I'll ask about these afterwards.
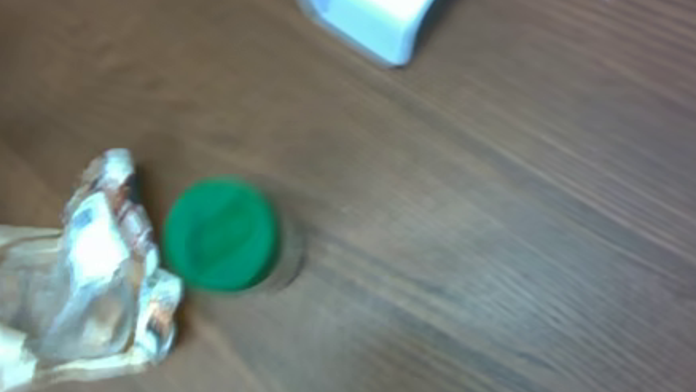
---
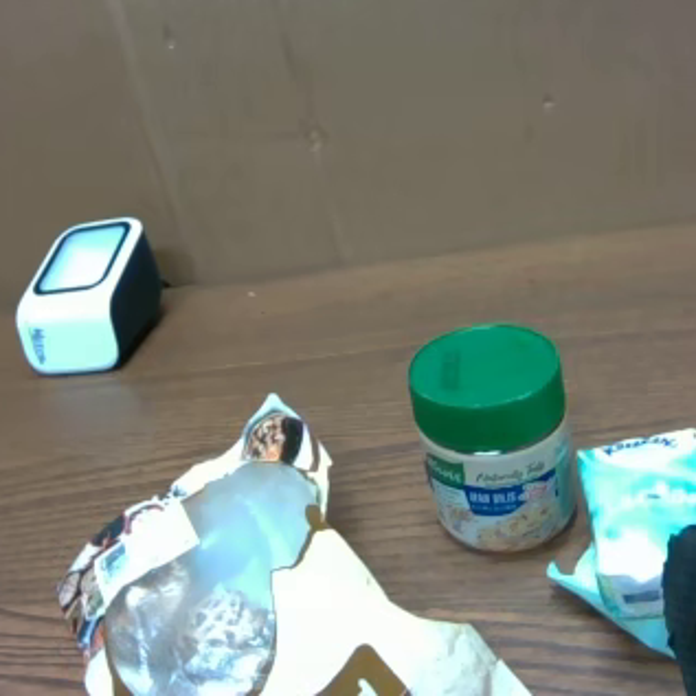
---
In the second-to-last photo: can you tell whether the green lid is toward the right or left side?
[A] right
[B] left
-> [B] left
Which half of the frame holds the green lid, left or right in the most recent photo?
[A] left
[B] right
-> [B] right
